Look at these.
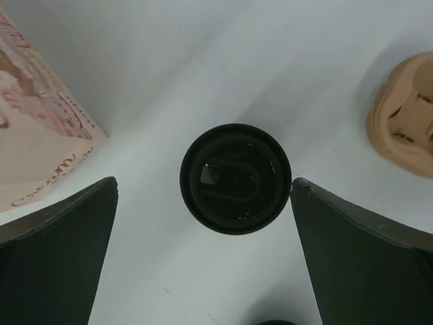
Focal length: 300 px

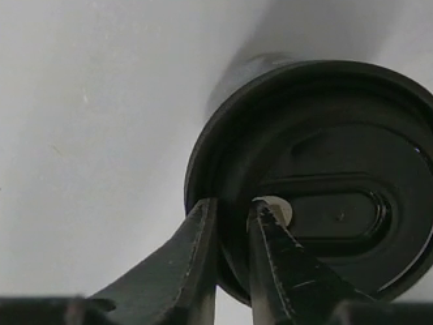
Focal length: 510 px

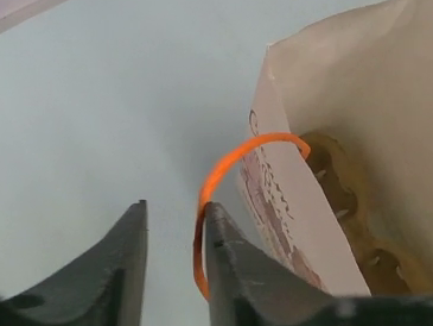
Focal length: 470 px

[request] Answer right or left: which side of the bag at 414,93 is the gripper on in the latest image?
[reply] Left
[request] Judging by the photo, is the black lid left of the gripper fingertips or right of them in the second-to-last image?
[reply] Right
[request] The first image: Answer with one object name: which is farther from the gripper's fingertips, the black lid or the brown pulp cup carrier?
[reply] The brown pulp cup carrier
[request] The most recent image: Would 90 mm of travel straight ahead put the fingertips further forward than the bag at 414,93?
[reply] No
